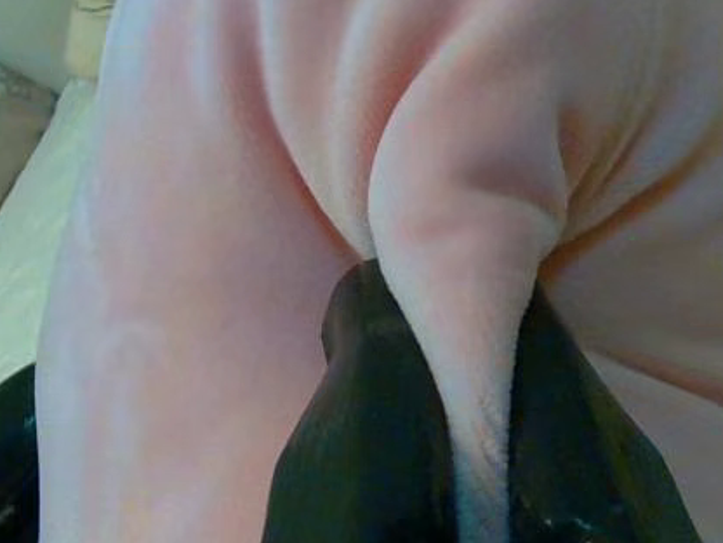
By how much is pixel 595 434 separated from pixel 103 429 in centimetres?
9.5

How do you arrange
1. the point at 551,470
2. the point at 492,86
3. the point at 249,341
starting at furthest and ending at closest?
the point at 249,341
the point at 492,86
the point at 551,470

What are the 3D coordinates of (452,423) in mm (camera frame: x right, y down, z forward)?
(8, 14, 64)

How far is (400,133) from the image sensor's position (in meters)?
0.084

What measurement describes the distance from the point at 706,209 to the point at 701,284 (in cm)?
1.2

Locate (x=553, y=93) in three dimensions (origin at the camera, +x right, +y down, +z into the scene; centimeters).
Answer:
(2.4, -2.2, 8.5)

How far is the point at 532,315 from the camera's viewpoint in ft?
0.229

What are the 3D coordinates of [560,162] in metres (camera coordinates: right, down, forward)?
(0.025, -0.013, 0.086)

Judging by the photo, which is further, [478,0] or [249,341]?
[249,341]

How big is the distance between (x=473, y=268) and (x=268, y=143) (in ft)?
0.153

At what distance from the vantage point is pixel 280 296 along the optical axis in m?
0.107

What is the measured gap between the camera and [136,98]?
0.127m

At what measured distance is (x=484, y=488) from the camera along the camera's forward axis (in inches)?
2.41

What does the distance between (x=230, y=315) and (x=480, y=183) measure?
5.0 centimetres

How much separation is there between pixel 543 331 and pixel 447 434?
14mm

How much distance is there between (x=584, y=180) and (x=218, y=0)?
0.064 meters

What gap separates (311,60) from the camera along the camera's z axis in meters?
0.099

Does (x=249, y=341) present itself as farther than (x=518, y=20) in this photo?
Yes

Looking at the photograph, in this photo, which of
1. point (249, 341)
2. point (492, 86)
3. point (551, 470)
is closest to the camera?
point (551, 470)

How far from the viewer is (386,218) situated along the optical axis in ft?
0.259

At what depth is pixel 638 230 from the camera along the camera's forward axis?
10.2 cm

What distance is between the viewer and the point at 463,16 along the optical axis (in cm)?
8.6
